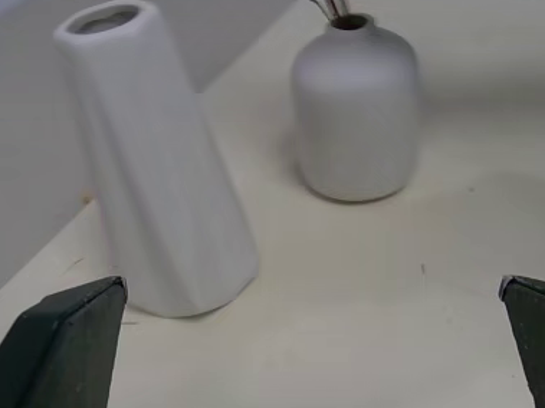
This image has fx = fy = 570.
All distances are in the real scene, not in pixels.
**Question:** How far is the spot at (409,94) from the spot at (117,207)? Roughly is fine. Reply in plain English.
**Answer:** Best guess: 17cm.

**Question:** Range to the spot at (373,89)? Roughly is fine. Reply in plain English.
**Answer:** Estimated at 30cm.

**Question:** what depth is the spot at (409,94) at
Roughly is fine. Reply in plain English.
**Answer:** I'd say 31cm.

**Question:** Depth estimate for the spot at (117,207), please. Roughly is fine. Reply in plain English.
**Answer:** It's about 26cm away.

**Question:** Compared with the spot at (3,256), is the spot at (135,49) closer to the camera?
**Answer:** yes

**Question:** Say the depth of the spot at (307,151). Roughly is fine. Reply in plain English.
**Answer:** Roughly 34cm.

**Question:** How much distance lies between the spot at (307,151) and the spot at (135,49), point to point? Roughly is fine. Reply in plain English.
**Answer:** Best guess: 14cm.

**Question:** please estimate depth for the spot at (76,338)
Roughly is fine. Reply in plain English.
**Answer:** I'd estimate 8cm.

